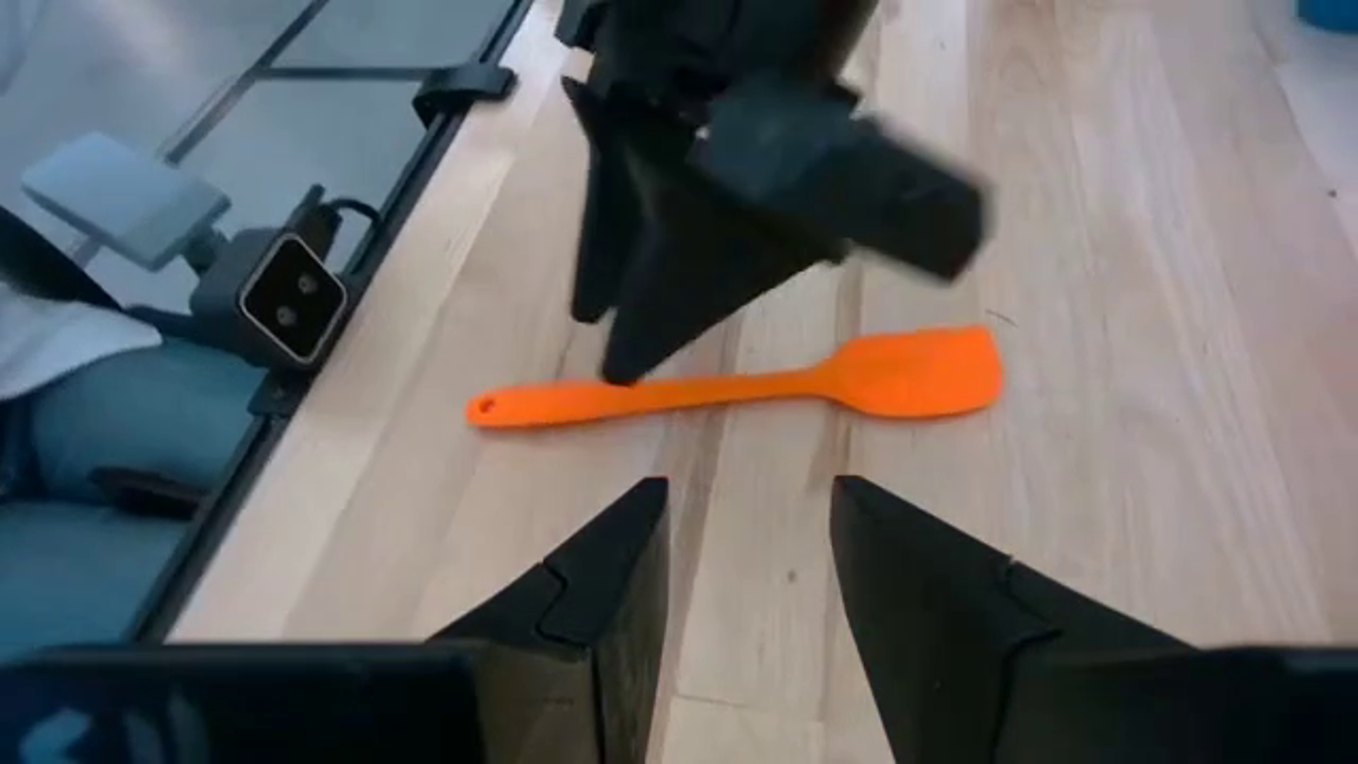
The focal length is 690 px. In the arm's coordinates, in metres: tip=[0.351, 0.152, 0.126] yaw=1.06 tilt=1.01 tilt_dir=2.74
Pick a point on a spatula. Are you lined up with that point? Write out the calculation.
Spatula: pixel (741, 391)
Where the gripper would land, going straight down: (792, 691)
Error right in the image ≈ -0.010 m
Error up in the image ≈ 0.109 m
Image right, in the arm's axes = (cos(yaw), sin(yaw)) = (cos(1.06), sin(1.06)) = (0.489, 0.872)
Image up, in the arm's axes = (-sin(yaw), cos(yaw)) = (-0.872, 0.489)
Move = error right * image right + error up * image up = -0.010 * (0.489, 0.872) + 0.109 * (-0.872, 0.489) = (-0.100, 0.045) m
Target = tip + move = (0.351, 0.152) + (-0.100, 0.045) = (0.251, 0.197) m
Distance to move = sqrt((-0.100)^2 + 0.045^2) = 0.110 m
Lined up (within 0.02 m)? 0.110 >= 0.02, so no
